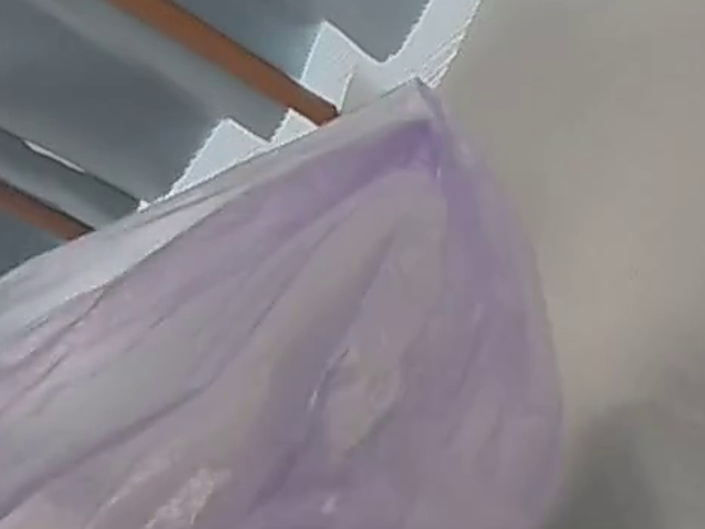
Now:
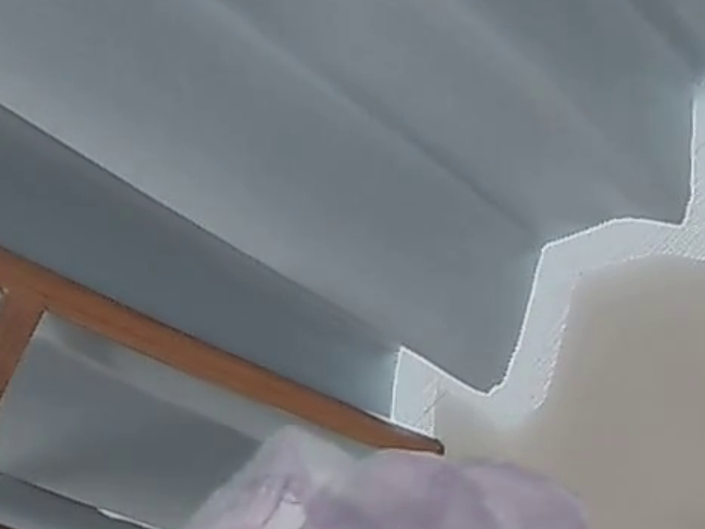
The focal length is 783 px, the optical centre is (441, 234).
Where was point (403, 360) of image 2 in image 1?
[322, 32]
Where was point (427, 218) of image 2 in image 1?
out of view
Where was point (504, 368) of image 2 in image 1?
[402, 40]
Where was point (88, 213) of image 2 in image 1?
out of view
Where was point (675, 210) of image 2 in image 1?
out of view
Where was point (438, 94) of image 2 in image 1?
out of view
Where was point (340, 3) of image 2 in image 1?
out of view
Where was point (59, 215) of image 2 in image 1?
out of view
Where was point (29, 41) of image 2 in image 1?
out of view
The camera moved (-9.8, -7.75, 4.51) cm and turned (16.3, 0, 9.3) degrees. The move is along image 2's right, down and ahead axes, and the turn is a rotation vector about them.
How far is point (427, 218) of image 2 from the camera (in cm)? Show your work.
Match in image 1: out of view, so can't triangulate
Depth ≈ 62.4 cm
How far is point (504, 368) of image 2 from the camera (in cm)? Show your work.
Match in image 1: (402, 40)
Lens distortion: small
With the camera's turn undone = (402, 40) rotated by (-16.3, 0, -9.3) degrees = (391, 274)
Disparity in x = 391 − 504 = -113 px
Pixels from centre = 391 − 441 = -50 px
Depth = (focal length × move right − pixels from centre × move ahead) ÷ disparity = (783 × (-9.8) − (-50) × 4.51) ÷ (-113) = (-7673.4 − (-225.5)) ÷ (-113) = -7447.9 ÷ (-113) = 65.9 cm
